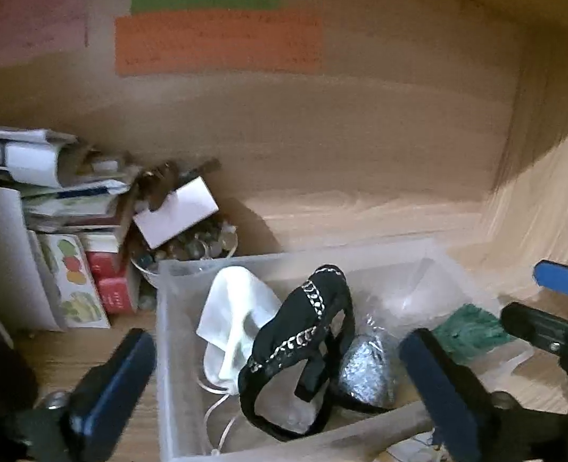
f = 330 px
1. Please report the distance between the lens and the green cloth located at (x=471, y=331). (Unit: cm) Roughly is fine.
18 cm
2. Please report the distance between the lens and the point at (x=483, y=366). (Unit: cm) Roughly is fine.
19 cm
3. Please report the distance between the lens and the point at (x=377, y=51). (Unit: cm) Roughly is fine.
31 cm
4. Please report the distance between the lens and the point at (x=435, y=224). (Unit: cm) Roughly is fine.
46 cm
5. Please report the distance between the lens and the silver glittery pouch located at (x=369, y=372). (Unit: cm) Roughly is fine.
21 cm
6. Please report the distance between the lens and the white cloth located at (x=233, y=317). (Unit: cm) Roughly is fine.
22 cm
7. Can you tell how far the point at (x=498, y=155) is from the camera in cm? Roughly is fine.
43 cm
